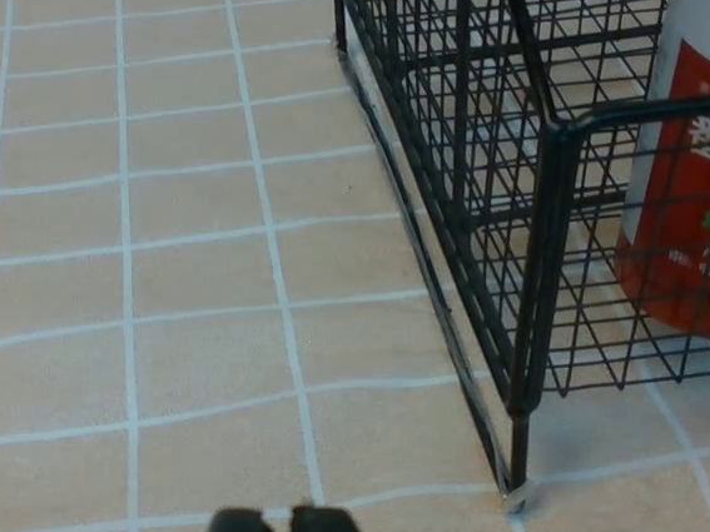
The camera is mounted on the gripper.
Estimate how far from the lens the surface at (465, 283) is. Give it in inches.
12.5 in
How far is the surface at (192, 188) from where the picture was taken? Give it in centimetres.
40.6 cm
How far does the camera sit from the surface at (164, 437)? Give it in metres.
0.315 m
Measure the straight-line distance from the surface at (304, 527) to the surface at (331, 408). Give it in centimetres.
21.6 cm
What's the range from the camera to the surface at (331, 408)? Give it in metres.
0.323 m
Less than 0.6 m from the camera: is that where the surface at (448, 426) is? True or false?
true
